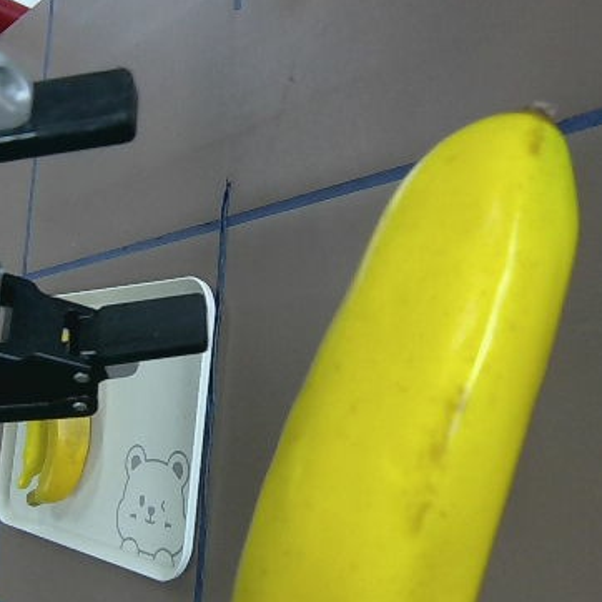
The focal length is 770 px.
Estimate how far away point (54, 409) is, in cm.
29.8
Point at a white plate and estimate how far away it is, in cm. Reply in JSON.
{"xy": [147, 426], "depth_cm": 72.7}
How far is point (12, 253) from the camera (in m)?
1.020
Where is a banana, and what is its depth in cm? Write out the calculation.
Pixel: (388, 481)
Opposite edges: (296, 401), (514, 465)
Apparent size = √((514 − 296)² + (465 − 401)²) = 227 px
Physical size ≈ 3.7 cm
Distance = focal length × physical size / apparent size = 770 × 3.7 / 227 = 12.6 cm
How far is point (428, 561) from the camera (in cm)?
11.4
